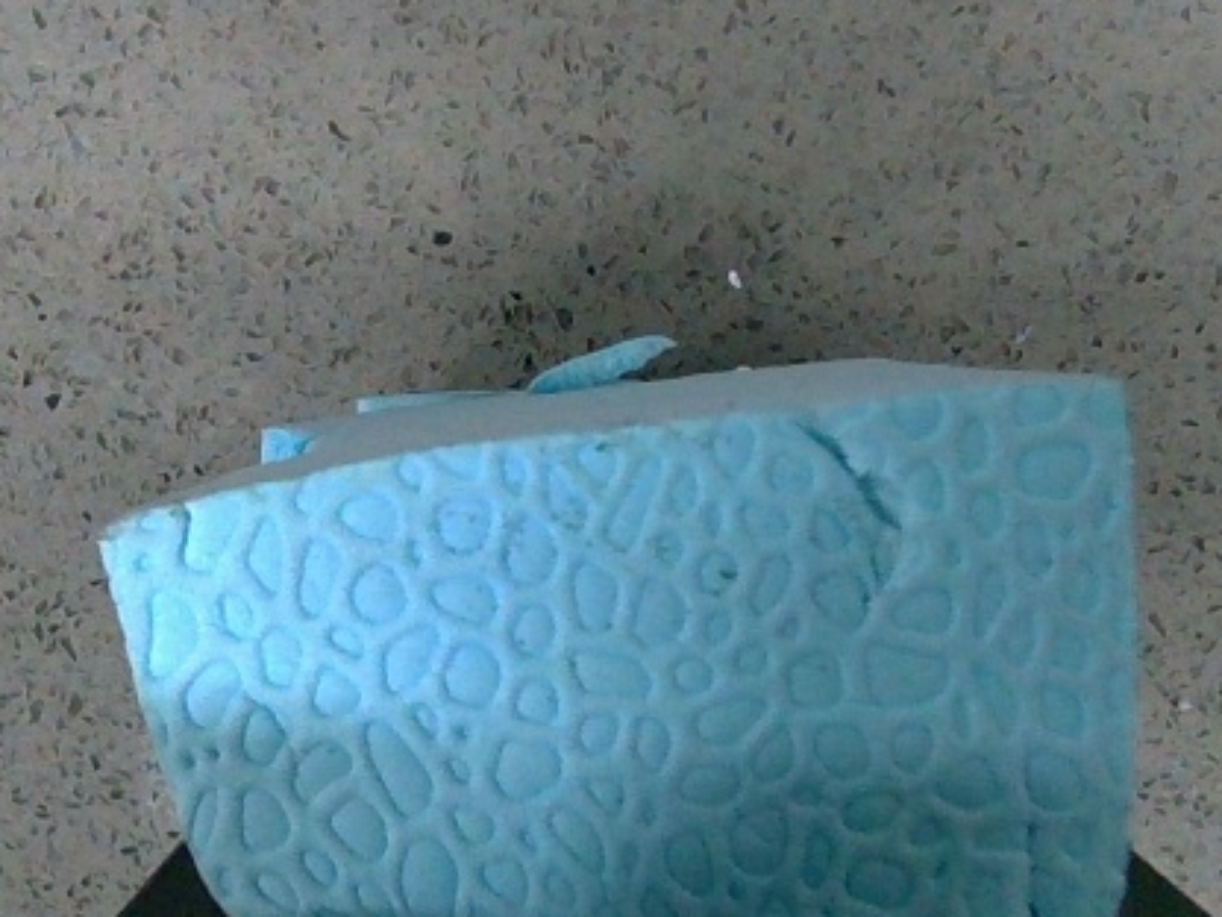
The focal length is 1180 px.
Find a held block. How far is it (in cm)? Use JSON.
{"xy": [662, 736], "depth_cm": 6.9}
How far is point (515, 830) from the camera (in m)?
0.070
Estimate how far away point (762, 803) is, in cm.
6.9
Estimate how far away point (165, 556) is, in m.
0.070
